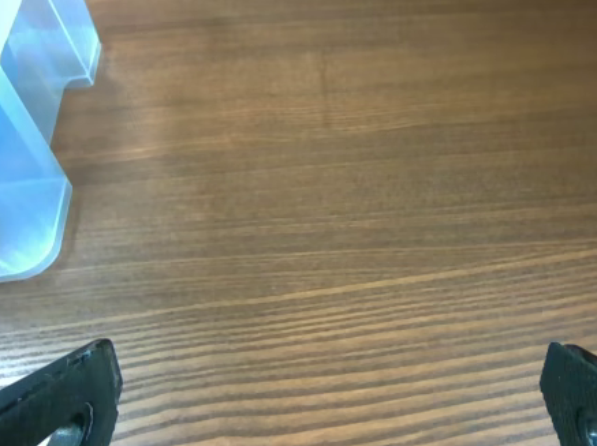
What distance along the pointing axis separates the jaws from the container located at (x=4, y=42), in cm? Still 17.3 cm.
Side of the container located at (x=4, y=42) with respect to the end effector: left or right? It's left for the container located at (x=4, y=42).
Figure out if the end effector must move up or down in its own image frame to point at the container located at (x=4, y=42). Nudge it up.
